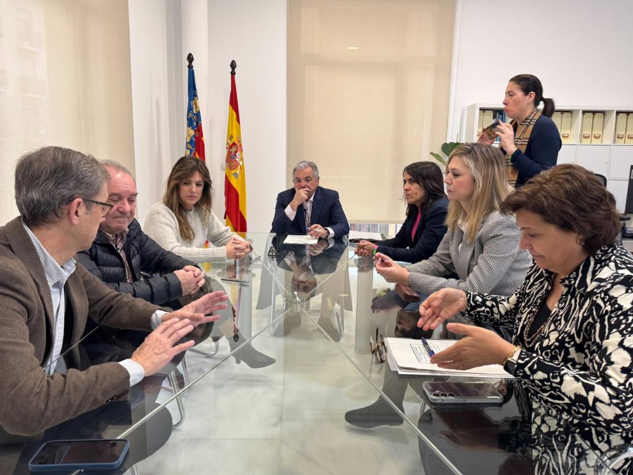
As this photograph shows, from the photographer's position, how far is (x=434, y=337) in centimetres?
157

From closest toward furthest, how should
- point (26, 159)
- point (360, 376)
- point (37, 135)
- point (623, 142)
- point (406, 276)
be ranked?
point (26, 159), point (360, 376), point (406, 276), point (37, 135), point (623, 142)

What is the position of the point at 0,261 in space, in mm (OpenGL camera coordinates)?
(-708, -54, -1015)

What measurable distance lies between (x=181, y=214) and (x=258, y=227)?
9.44ft

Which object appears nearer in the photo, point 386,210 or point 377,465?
point 377,465

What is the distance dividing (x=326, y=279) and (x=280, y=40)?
3869mm

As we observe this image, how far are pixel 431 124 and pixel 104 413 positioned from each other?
5248 mm

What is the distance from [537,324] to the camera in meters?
1.41

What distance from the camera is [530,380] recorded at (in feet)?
3.70

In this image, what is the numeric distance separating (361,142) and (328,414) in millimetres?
4420

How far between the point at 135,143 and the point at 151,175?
469mm

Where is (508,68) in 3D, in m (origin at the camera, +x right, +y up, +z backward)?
(2.29, 2.02, -5.45)

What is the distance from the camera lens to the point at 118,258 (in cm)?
216

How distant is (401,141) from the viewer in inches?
223

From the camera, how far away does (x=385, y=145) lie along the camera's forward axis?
5.68 meters

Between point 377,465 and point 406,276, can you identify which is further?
point 406,276

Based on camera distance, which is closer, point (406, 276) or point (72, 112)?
point (406, 276)

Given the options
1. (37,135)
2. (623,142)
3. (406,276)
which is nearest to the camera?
(406,276)

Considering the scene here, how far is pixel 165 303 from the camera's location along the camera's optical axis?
1986 millimetres

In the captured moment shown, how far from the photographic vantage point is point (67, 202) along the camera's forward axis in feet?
3.83

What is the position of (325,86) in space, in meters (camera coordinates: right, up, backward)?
(0.11, 1.83, -5.53)

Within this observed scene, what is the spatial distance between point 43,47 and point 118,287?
1984mm

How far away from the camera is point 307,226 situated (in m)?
3.90
